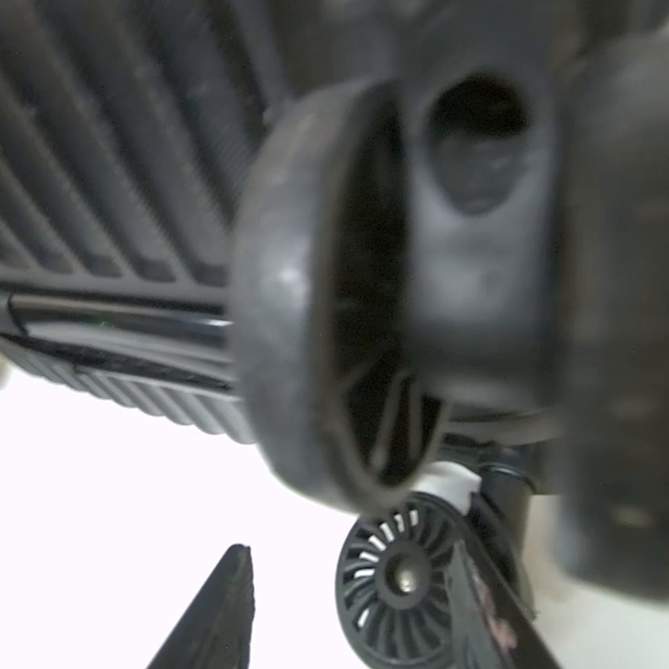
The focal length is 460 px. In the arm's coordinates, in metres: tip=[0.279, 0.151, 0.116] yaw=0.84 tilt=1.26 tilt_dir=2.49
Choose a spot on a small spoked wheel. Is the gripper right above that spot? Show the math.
Small spoked wheel: pixel (397, 587)
Spot straight below the gripper: (359, 578)
Offset right in the image ≈ 0.000 m
Offset up in the image ≈ 0.020 m
Image right, in the arm's axes = (cos(yaw), sin(yaw)) = (cos(0.84), sin(0.84)) = (0.667, 0.745)
Image up, in the arm's axes = (-sin(yaw), cos(yaw)) = (-0.745, 0.667)
Move = offset right × image right + offset up × image up = 0.000 × (0.667, 0.745) + 0.020 × (-0.745, 0.667) = (-0.015, 0.013) m
Target = tip + move = (0.279, 0.151) + (-0.015, 0.013) = (0.264, 0.164) m
Length of the move = √((-0.015)² + 0.013²) = 0.01985 m
Lined up (within 0.02 m)? 0.01985 < 0.02, so yes
